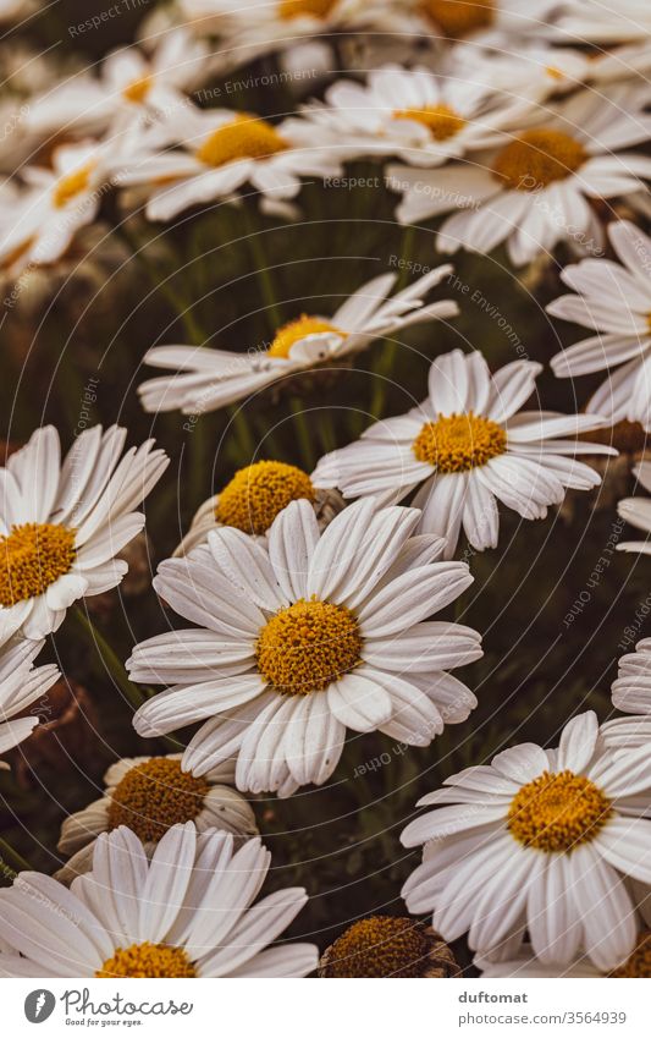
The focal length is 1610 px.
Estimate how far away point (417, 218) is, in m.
0.248
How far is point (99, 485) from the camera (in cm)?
22.6
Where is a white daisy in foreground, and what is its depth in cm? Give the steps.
Pixel: (305, 644)
Opposite edges: (137, 713), (472, 581)
Size in the image = √((472 - 137)² + (713 - 581)²) = 360 px
Physical size ≈ 4.6 cm
Distance = focal length · physical size / size in the image = 1610 · 4.6 / 360 = 20.6 cm
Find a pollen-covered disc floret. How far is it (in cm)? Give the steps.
Pixel: (308, 647)
Opposite edges: (260, 670), (356, 622)
Size in the image = √((356 - 260)² + (670 - 622)²) = 107 px
Physical size ≈ 1.4 cm
Distance = focal length · physical size / size in the image = 1610 · 1.4 / 107 = 21.1 cm
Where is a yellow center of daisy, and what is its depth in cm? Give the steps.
Pixel: (380, 949)
Opposite edges: (329, 956), (429, 942)
Size in the image = √((429 - 329)² + (956 - 942)²) = 101 px
Physical size ≈ 1.3 cm
Distance = focal length · physical size / size in the image = 1610 · 1.3 / 101 = 20.7 cm
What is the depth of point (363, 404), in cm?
23.8
